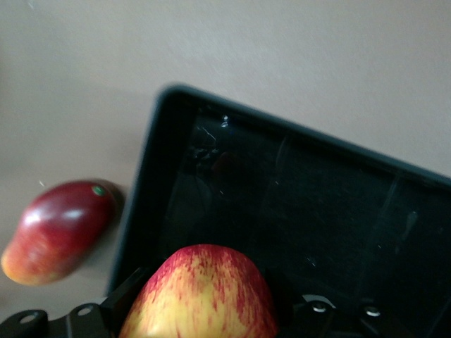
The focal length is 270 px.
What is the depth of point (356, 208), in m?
0.26
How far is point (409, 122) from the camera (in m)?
0.24
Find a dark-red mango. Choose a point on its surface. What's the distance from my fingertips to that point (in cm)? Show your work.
Where the fingertips would meet: pixel (210, 275), depth ≈ 16.4 cm
Dark-red mango: pixel (60, 228), depth ≈ 21.4 cm
Forward = object depth - fingertip depth = 21.4 - 16.4 = 5.0 cm
Right of the fingertips ≈ -12.2 cm
Down from the fingertips ≈ -1.8 cm
Distance = sqrt(forward^2 + right^2 + down^2) = sqrt(5.0^2 + (-12.2)^2 + (-1.8)^2) = 13.3 cm
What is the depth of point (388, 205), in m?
0.25
